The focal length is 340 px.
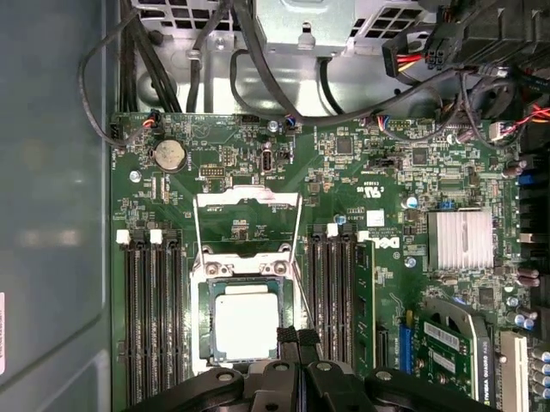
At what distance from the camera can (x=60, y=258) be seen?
0.553 feet

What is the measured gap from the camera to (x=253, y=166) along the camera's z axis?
23.9 cm

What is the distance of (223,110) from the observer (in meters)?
0.251

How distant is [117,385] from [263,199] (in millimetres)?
159

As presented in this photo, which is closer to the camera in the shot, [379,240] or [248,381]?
[248,381]

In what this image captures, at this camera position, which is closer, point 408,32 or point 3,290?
point 3,290

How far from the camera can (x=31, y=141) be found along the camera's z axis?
145mm

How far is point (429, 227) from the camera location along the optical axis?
0.250 m

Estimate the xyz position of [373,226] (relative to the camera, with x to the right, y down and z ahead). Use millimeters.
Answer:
(72, 11, 248)

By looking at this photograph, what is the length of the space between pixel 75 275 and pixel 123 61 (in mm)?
156

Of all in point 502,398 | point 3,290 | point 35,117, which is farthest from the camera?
point 502,398

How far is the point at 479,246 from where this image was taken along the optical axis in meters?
0.246

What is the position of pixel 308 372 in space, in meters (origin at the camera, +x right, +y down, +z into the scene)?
(0.010, 0.051, 0.107)

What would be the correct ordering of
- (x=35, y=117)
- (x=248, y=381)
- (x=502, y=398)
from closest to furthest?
(x=248, y=381)
(x=35, y=117)
(x=502, y=398)

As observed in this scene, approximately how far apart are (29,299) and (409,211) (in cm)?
23.1

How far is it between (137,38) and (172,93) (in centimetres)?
4.4

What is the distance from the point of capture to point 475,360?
17.9 cm

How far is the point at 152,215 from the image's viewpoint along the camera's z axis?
0.231 m

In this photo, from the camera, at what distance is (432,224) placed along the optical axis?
246 millimetres

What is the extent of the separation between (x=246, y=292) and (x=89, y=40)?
7.28 inches

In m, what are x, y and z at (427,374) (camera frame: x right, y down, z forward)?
(0.098, 0.106, 0.217)

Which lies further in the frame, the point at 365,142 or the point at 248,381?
the point at 365,142

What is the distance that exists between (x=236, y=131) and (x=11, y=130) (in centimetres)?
13.3
